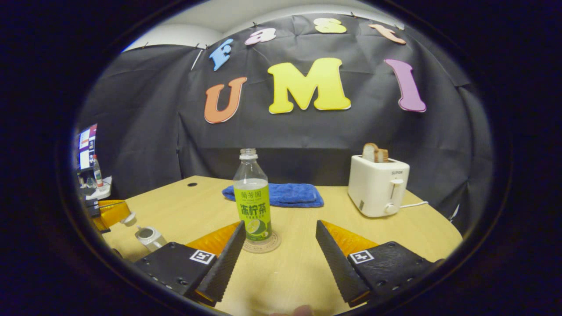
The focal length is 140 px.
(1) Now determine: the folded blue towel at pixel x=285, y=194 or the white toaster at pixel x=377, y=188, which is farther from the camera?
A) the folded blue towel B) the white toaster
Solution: A
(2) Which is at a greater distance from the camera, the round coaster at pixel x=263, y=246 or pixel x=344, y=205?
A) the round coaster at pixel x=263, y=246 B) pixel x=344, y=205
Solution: B
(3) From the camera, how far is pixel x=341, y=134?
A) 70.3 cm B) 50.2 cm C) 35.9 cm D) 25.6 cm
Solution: B
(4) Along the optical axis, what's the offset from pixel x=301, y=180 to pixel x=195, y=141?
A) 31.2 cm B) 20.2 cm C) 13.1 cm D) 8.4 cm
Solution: B
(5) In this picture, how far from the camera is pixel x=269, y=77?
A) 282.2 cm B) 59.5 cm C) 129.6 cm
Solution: B
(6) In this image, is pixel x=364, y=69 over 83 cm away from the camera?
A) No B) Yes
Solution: A
